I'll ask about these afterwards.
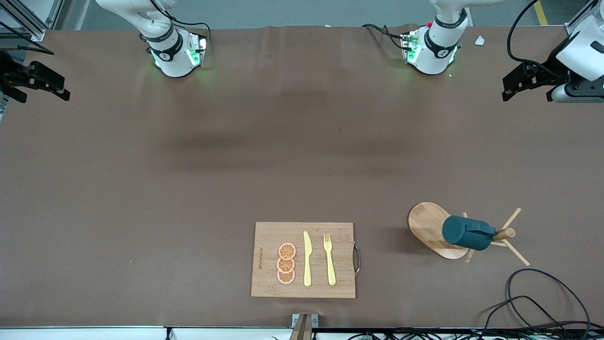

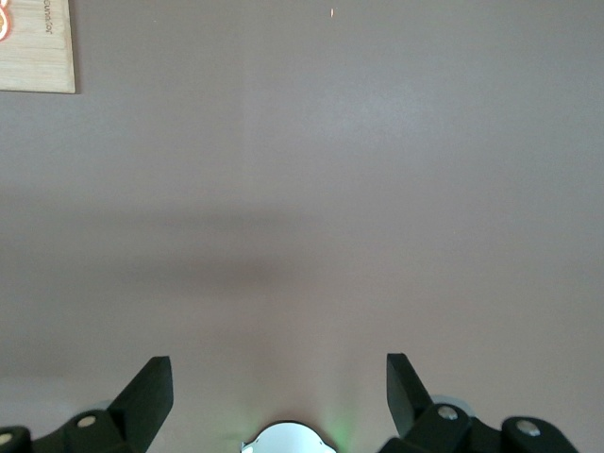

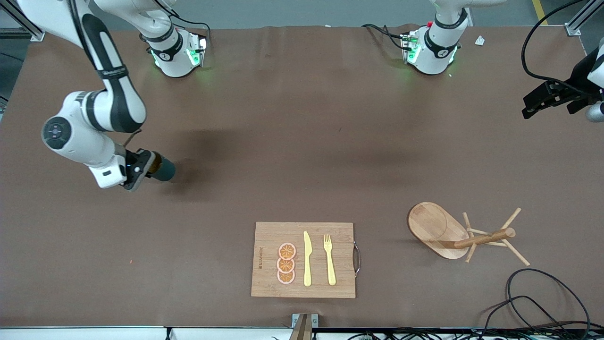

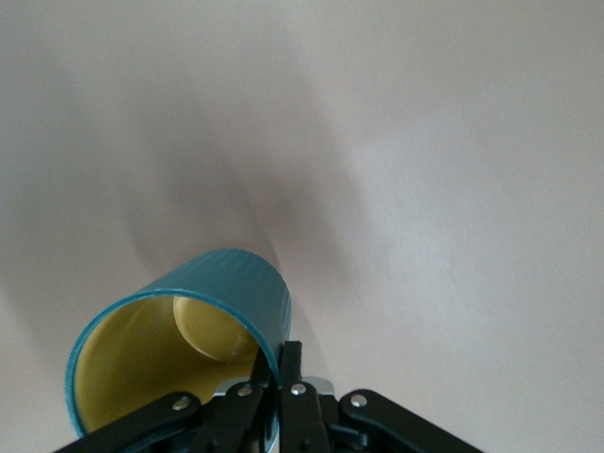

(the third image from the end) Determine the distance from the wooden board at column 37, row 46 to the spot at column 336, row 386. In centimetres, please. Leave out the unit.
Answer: 77.9
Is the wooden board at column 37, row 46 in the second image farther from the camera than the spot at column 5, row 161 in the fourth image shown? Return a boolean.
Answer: true
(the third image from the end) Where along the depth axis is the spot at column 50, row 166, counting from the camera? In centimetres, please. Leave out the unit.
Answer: 62.3
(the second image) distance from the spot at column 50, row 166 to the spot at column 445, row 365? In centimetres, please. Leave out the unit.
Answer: 79.5
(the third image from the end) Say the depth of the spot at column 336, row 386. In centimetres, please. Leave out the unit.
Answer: 69.7
